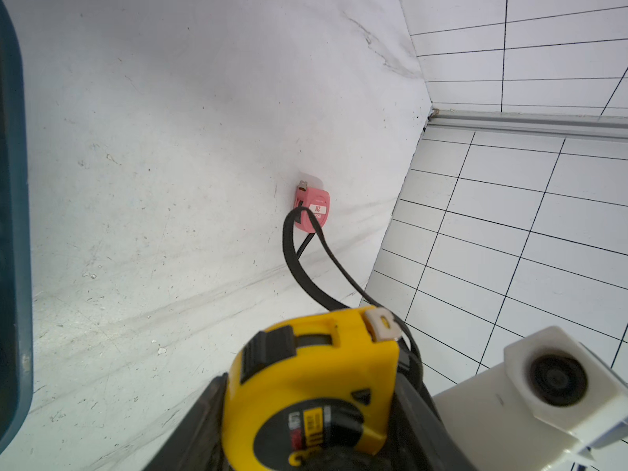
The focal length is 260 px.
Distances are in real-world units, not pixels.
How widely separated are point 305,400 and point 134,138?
0.21 m

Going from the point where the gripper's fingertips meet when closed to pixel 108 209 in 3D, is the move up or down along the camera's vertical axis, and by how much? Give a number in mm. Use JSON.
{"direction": "up", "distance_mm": 69}

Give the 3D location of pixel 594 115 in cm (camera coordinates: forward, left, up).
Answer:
(54.0, -53.8, 21.7)

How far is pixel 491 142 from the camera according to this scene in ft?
2.13

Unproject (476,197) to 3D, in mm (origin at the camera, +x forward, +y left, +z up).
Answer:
(648, -381, 83)

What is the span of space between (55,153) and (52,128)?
0.046 feet

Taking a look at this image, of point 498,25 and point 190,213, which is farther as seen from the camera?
point 498,25

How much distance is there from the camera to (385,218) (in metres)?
0.64

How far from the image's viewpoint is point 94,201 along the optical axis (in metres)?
0.18

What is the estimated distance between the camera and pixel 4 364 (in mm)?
141

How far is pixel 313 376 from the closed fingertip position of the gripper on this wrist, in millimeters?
27

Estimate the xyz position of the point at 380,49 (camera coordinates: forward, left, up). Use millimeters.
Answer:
(410, -100, 265)

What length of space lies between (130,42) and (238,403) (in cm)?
22.0

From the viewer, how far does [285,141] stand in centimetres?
31.2

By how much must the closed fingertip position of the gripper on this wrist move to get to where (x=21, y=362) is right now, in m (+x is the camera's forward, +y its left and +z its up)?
(0.031, 0.144, -0.010)

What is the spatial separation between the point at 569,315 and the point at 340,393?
26.61 inches

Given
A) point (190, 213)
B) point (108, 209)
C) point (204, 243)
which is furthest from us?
point (204, 243)

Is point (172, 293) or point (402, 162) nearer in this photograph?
point (172, 293)

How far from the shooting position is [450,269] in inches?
25.75

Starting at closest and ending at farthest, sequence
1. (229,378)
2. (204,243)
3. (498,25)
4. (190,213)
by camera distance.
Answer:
(229,378), (190,213), (204,243), (498,25)

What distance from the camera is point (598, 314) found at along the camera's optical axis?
0.52 metres

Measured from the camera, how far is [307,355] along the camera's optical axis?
74mm

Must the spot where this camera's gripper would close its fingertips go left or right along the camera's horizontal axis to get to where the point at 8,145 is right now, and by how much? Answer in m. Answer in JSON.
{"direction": "left", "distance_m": 0.123}

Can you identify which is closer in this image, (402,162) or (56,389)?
(56,389)

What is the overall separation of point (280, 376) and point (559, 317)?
2.255 feet

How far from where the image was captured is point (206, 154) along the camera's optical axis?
0.785 feet

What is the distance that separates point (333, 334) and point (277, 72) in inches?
10.78
